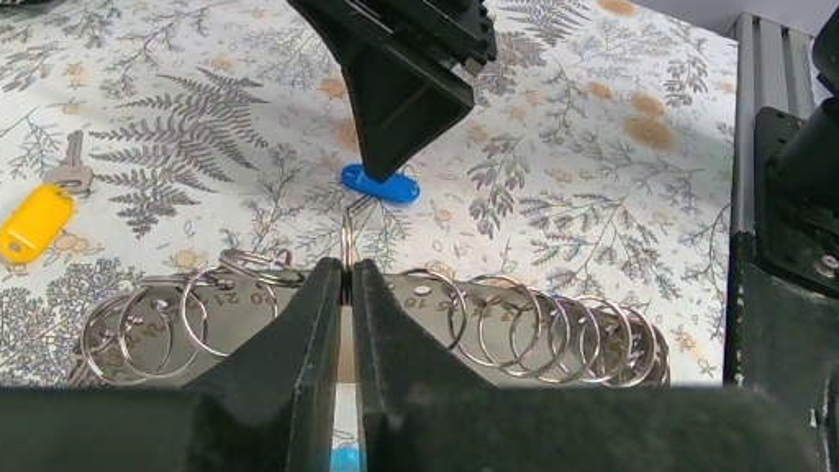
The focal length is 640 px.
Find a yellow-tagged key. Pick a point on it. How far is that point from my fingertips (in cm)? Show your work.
Where the fingertips would meet: pixel (343, 269), depth ≈ 14.9 cm
Yellow-tagged key: pixel (40, 218), depth ≈ 31.2 cm
Ahead = object depth - fingertip depth = 31.2 - 14.9 = 16.3 cm
Right of the fingertips ≈ -15.3 cm
Down from the fingertips ≈ -0.4 cm
Total distance = sqrt(ahead^2 + right^2 + down^2) = sqrt(16.3^2 + (-15.3)^2 + (-0.4)^2) = 22.4 cm
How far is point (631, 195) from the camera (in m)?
0.421
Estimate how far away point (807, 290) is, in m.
0.380
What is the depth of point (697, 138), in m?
0.484
